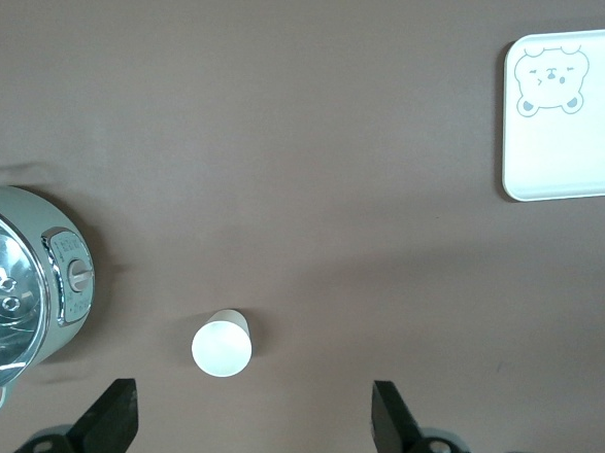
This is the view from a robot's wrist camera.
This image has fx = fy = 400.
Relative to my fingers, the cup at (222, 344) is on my left.
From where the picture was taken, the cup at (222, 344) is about 51.3 cm away.
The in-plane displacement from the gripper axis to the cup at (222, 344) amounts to 6.4 cm to the left and 8.7 cm down.
